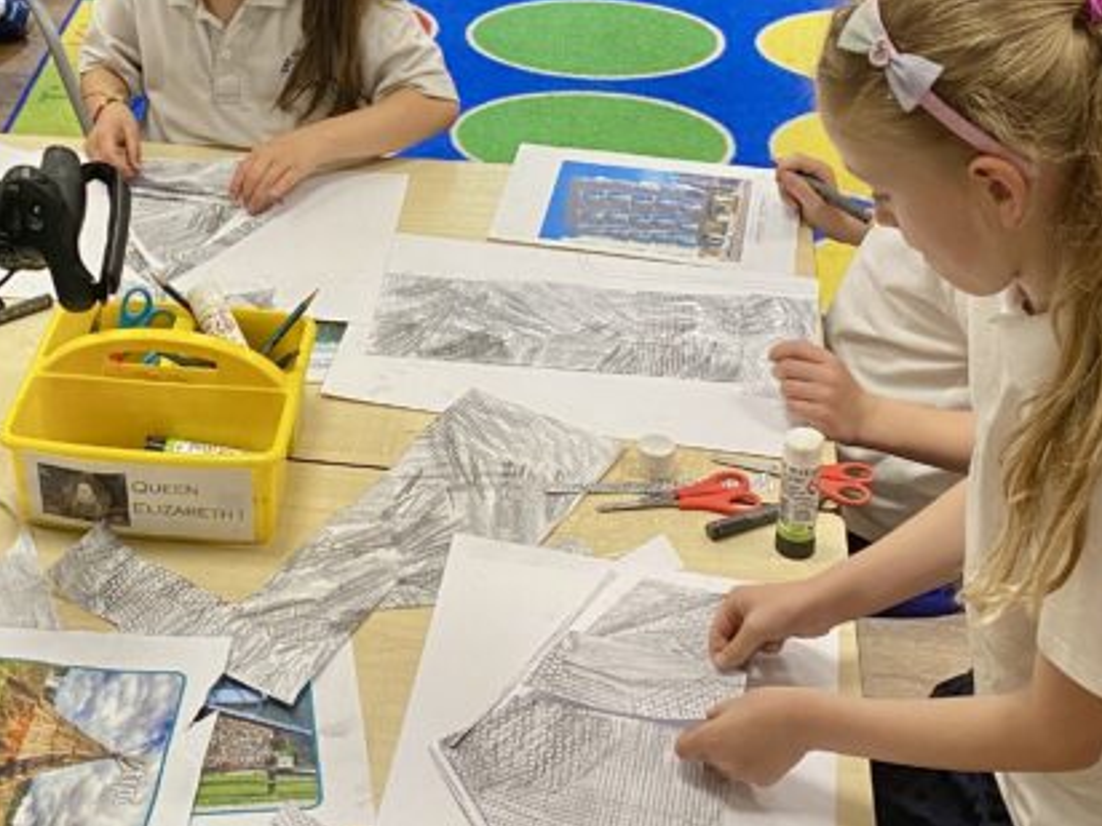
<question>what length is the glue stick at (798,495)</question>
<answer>around 0.08 metres</answer>
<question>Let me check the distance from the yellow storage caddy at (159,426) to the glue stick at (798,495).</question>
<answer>around 0.43 metres</answer>
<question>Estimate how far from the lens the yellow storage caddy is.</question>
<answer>around 2.10 metres</answer>
